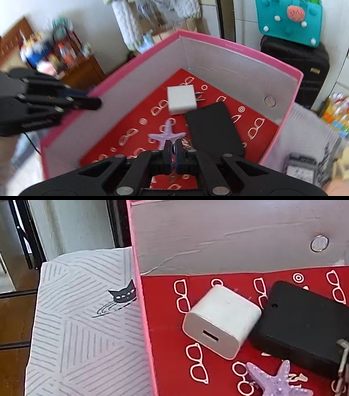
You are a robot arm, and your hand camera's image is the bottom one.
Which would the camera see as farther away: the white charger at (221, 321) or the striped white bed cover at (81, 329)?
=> The striped white bed cover
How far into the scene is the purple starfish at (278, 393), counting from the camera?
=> Approx. 0.247 meters
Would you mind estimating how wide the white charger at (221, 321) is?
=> Approx. 0.041 meters
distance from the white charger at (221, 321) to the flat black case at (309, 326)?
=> Approx. 0.072 meters
